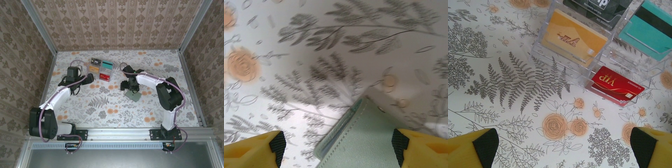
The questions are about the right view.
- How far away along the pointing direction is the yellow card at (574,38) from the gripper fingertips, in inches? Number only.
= 5.6
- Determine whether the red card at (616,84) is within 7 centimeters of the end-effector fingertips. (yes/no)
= no
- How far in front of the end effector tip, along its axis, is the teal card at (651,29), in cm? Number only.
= 14.4
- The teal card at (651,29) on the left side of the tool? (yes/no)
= no
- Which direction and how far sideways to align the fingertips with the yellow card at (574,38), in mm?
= 17 right
